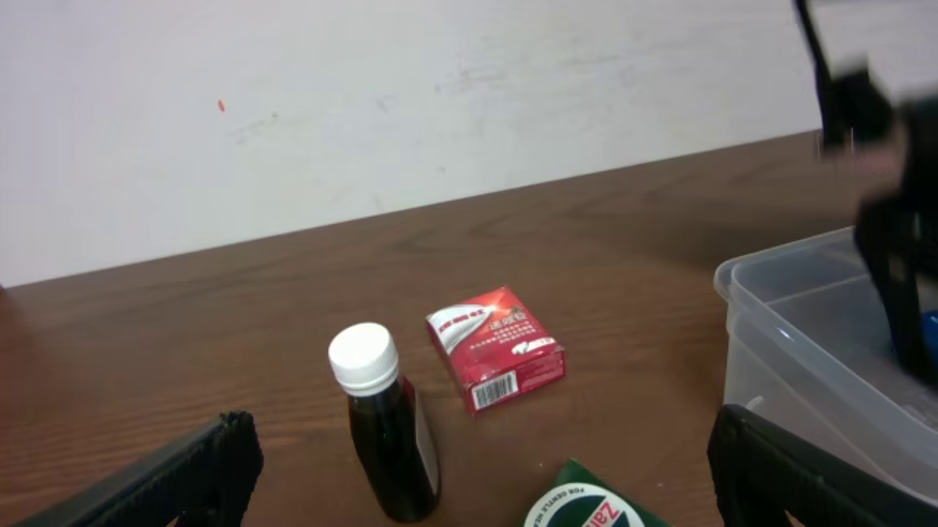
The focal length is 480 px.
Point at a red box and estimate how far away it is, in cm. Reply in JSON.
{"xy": [500, 350], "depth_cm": 31.6}
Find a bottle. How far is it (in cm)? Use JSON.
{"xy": [392, 439], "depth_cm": 23.1}
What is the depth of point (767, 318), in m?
0.221
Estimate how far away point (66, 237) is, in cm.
58.3
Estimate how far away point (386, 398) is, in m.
0.225
